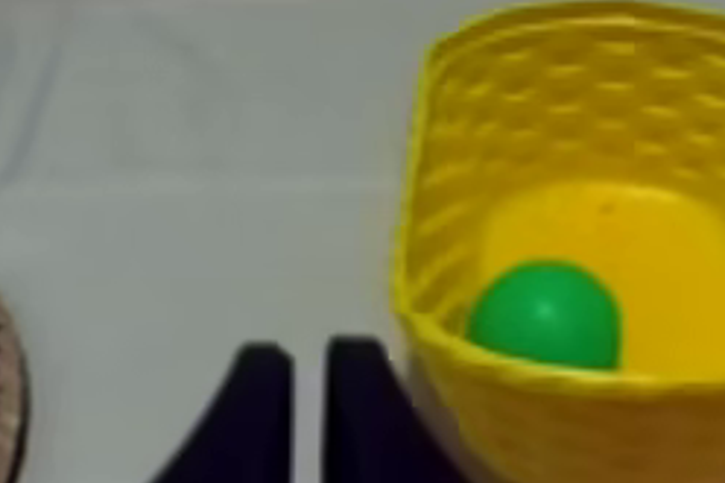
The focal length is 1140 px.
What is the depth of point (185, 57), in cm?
67.4
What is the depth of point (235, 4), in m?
0.71
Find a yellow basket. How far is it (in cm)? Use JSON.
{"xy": [641, 431], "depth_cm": 36.5}
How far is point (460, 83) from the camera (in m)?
0.50
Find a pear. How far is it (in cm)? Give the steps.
Position in the image: (562, 302)
Opposite edges: (479, 300), (620, 324)
Size in the image = sqrt((620 - 479)**2 + (324 - 300)**2) = 143 px
Real size ~ 5.8 cm
Distance = focal length * real size / size in the image = 1140 * 5.8 / 143 = 46.2 cm
